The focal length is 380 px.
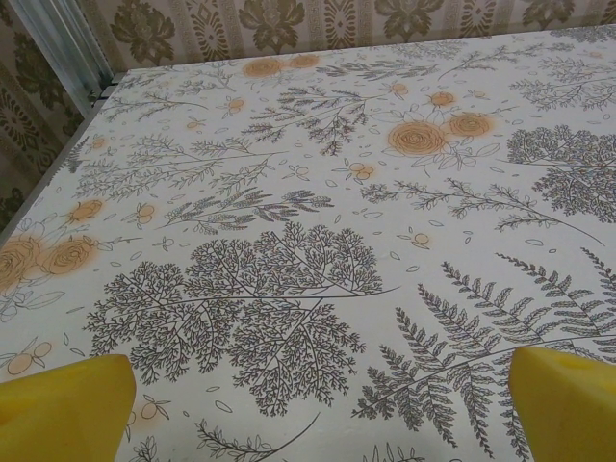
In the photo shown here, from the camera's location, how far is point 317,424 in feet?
0.503

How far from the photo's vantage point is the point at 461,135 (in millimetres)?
266

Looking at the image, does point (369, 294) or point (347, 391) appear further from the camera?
point (369, 294)

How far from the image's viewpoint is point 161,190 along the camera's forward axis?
262mm

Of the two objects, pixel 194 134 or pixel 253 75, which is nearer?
pixel 194 134

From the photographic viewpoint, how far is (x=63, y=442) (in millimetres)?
71

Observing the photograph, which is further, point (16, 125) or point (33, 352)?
point (16, 125)

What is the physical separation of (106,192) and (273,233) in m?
0.135

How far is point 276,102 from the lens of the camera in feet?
1.055

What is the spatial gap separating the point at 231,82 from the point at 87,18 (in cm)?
18.7

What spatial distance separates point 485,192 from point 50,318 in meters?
0.259

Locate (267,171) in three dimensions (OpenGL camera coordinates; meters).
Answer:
(-0.031, 0.042, -0.262)

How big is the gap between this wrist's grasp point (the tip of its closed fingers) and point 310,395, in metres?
0.077

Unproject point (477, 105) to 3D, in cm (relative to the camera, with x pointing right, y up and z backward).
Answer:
(12.9, 9.7, -28.8)

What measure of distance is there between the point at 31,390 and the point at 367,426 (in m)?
0.120

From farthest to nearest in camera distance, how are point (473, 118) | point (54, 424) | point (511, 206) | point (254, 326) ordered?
point (473, 118) > point (511, 206) > point (254, 326) > point (54, 424)

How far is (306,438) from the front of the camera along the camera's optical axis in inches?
5.92

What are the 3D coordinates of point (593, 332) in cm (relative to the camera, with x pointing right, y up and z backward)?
(12.6, -4.5, -16.6)

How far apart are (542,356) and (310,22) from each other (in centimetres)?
39.7

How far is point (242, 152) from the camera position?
0.280 m

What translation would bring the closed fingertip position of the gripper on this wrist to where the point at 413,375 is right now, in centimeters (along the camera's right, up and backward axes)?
(4.2, -2.8, -6.8)

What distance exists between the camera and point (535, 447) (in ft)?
0.276

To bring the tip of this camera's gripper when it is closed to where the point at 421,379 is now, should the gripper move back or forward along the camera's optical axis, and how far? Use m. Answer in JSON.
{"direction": "forward", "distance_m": 0.067}

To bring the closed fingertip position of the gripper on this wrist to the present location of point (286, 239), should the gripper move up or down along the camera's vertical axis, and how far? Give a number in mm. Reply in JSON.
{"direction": "up", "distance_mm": 30}

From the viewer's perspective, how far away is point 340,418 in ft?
0.505

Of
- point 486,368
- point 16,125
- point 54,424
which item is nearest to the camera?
point 54,424

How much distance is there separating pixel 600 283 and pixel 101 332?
0.823 feet
